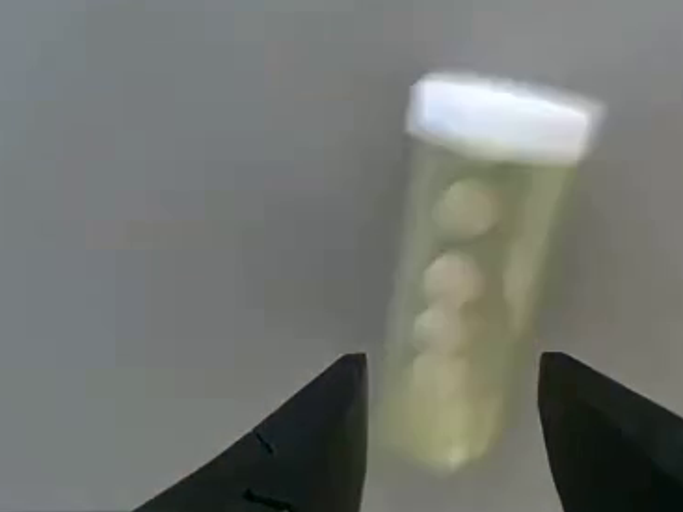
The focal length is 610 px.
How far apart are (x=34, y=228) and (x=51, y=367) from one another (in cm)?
3.1

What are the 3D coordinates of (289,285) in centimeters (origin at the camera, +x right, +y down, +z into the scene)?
(-1.0, 0.6, 11.8)

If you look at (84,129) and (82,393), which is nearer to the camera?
(84,129)

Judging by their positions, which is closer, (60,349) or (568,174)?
(568,174)

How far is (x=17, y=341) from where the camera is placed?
12.9cm

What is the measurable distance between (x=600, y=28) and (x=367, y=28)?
0.038 metres

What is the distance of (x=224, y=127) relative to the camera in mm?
108

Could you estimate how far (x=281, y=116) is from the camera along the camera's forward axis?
10.7cm

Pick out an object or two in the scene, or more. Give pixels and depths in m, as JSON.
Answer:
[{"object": "lone bottle", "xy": [473, 269], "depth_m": 0.098}]

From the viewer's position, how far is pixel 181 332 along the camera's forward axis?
124 mm

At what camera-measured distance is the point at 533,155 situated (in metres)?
0.091

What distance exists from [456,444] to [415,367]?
17 mm

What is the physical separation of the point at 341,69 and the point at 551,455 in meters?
0.074

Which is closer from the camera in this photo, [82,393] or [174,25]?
[174,25]

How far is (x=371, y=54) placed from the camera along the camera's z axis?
0.101 m

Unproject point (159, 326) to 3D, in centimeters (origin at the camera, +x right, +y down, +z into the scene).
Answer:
(-3.6, 1.4, 12.4)

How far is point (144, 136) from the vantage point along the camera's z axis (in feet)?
0.363

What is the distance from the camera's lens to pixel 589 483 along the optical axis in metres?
0.083
